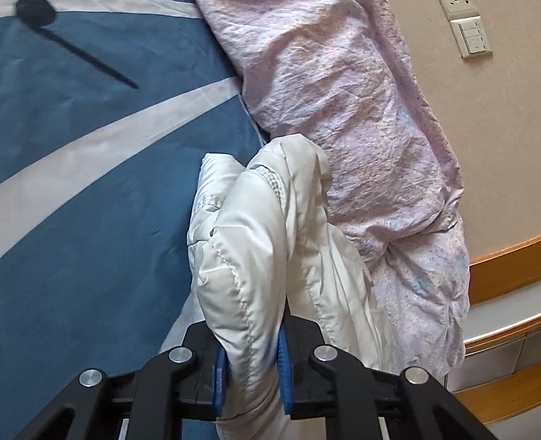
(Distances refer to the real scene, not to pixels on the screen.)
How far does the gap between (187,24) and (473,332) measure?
111.6 cm

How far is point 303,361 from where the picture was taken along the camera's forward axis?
78mm

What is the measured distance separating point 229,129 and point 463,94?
51.4 cm

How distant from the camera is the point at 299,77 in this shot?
1.227 feet

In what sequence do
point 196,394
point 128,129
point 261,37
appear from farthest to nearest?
point 261,37
point 128,129
point 196,394

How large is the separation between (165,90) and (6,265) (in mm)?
203

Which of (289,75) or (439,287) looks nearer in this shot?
(289,75)

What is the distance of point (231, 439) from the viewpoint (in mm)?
93

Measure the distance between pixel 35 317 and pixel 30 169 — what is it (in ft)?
0.240

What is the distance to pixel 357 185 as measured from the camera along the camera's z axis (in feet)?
1.477

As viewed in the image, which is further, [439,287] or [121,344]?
[439,287]

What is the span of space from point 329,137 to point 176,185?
269mm

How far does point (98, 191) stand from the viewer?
0.153 meters

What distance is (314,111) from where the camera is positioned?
39.8 centimetres

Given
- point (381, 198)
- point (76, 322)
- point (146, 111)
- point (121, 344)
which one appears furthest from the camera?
point (381, 198)

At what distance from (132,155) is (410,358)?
29.16 inches

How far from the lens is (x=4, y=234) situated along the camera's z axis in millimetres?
93

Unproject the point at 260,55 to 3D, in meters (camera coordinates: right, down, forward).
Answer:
(-0.010, -0.221, 0.356)

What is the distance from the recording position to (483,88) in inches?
18.60

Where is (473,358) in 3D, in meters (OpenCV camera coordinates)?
(1.145, 0.759, 1.235)

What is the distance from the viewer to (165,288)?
7.23 inches

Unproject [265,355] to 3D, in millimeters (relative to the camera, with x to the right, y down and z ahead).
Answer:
(-1, 43, 88)

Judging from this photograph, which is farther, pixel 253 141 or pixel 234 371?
pixel 253 141
